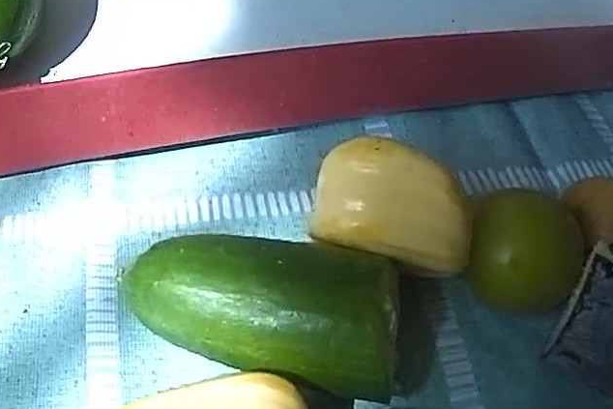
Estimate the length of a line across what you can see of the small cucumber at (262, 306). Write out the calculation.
Physical size ≈ 6.7 cm
Edge pixels: (122, 279), (396, 332)
Apparent size = sqrt((396 - 122)^2 + (332 - 279)^2) = 279 px
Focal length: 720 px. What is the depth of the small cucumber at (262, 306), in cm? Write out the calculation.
Distance = focal length * physical size / apparent size = 720 * 6.7 / 279 = 17.3 cm
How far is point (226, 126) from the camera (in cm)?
22.5
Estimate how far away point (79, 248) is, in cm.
20.6
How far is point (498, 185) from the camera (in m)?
0.220
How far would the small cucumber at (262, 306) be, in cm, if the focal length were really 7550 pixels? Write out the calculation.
Distance = focal length * physical size / apparent size = 7550 * 6.7 / 279 = 181.3 cm
